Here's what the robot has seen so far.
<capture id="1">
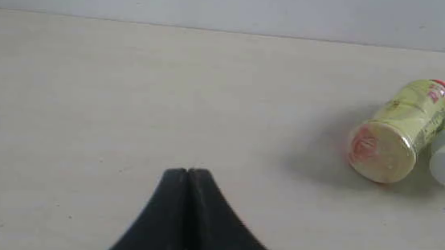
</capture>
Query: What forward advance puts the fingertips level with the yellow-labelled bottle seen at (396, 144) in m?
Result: roughly 0.234m
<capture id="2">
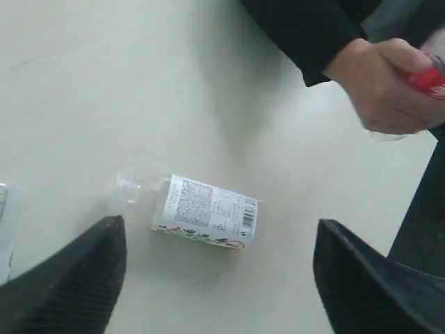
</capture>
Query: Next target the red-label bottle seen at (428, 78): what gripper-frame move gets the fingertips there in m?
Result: right by 0.171m; up by 0.028m; forward by 0.191m
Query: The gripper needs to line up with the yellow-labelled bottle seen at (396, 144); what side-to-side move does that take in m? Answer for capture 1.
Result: right by 0.196m
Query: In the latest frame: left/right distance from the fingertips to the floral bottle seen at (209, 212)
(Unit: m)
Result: left by 0.014m
